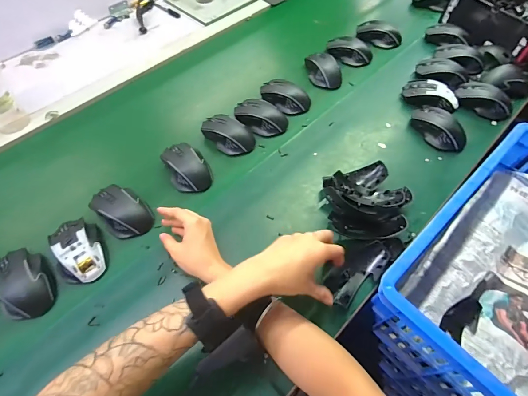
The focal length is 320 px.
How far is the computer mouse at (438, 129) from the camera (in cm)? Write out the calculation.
Endpoints: (419, 108), (460, 151)
True size ≈ 12.0 cm
Size in pixels = √((460 − 419)² + (151 − 108)²) = 59 px
Depth = focal length × true size ÷ size in pixels = 320 × 12.0 ÷ 59 = 65.1 cm
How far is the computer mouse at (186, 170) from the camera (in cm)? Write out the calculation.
Endpoints: (175, 144), (199, 192)
True size ≈ 10.3 cm
Size in pixels = √((199 − 175)² + (192 − 144)²) = 54 px
Depth = focal length × true size ÷ size in pixels = 320 × 10.3 ÷ 54 = 61.0 cm
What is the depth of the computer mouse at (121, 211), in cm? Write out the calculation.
Endpoints: (103, 188), (143, 234)
True size ≈ 10.6 cm
Size in pixels = √((143 − 103)² + (234 − 188)²) = 61 px
Depth = focal length × true size ÷ size in pixels = 320 × 10.6 ÷ 61 = 55.6 cm
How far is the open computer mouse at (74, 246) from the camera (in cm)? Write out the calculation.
Endpoints: (68, 221), (91, 283)
True size ≈ 10.7 cm
Size in pixels = √((91 − 68)² + (283 − 221)²) = 66 px
Depth = focal length × true size ÷ size in pixels = 320 × 10.7 ÷ 66 = 51.9 cm
